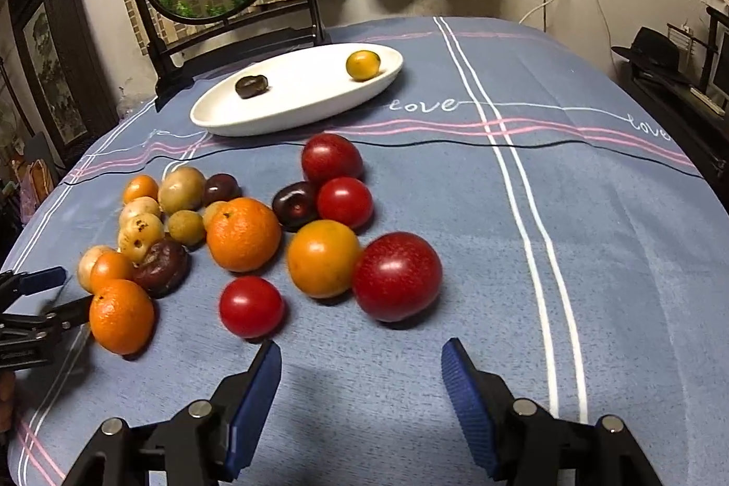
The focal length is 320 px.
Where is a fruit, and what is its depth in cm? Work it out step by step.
Position in the image: (322, 254)
Edge pixels: (310, 296), (334, 221)
Size in the image = √((334 − 310)² + (296 − 221)²) = 79 px
True size ≈ 3.7 cm
Distance from the camera = focal length × true size / size in the image = 320 × 3.7 / 79 = 15.0 cm
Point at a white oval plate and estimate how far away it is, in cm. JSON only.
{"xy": [310, 84], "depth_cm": 35.7}
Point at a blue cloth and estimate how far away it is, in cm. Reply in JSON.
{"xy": [597, 260], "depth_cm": 14.3}
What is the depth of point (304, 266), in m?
0.145
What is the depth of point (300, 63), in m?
0.395
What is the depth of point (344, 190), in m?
0.177
